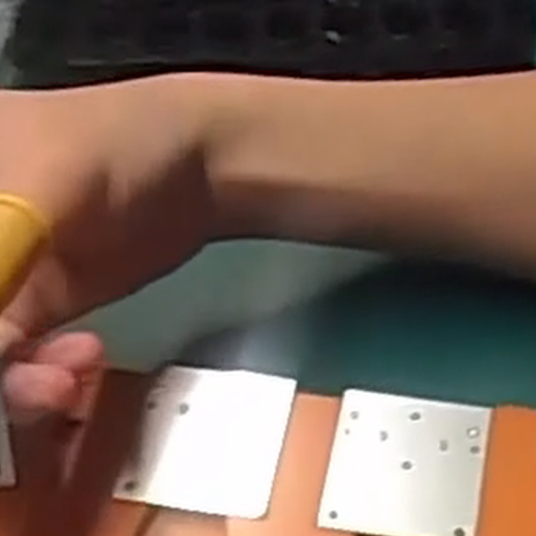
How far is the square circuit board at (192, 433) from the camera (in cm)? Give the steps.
Edges: (138, 426), (281, 453)
Actual size ≈ 4.3 cm
Size in the image = √((281 - 138)² + (453 - 426)²) = 146 px
Focal length ≈ 1230 px
Depth = focal length × actual size / size in the image = 1230 × 4.3 / 146 = 36.2 cm
